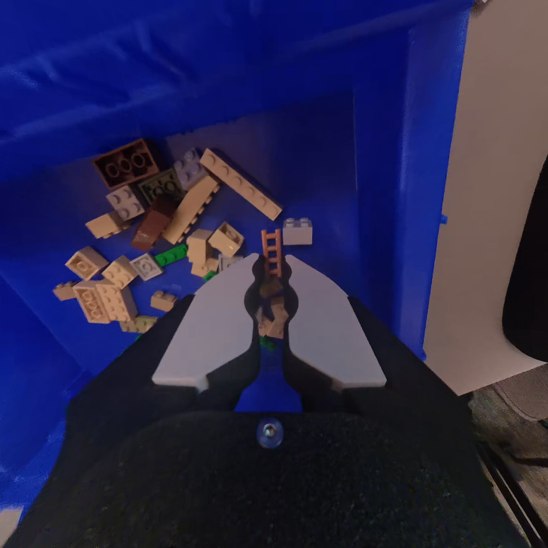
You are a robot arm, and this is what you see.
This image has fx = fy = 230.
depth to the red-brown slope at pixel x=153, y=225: 12.3 cm
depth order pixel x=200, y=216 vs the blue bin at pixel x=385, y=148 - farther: pixel x=200, y=216
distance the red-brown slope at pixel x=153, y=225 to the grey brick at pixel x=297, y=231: 7.7 cm
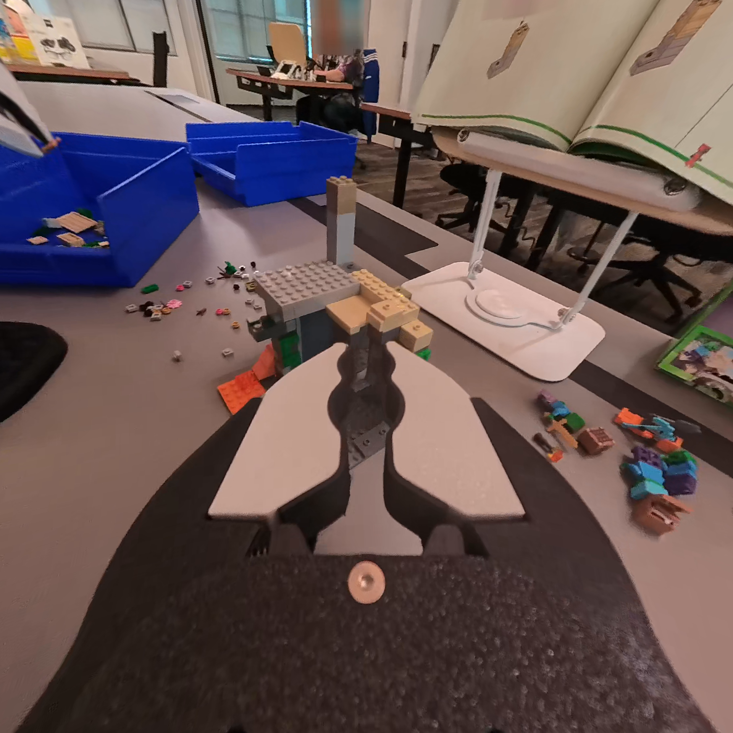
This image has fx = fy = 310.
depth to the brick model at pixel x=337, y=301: 22.9 cm
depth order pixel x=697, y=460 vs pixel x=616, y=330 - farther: pixel x=616, y=330
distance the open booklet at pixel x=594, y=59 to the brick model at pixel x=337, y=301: 27.8 cm
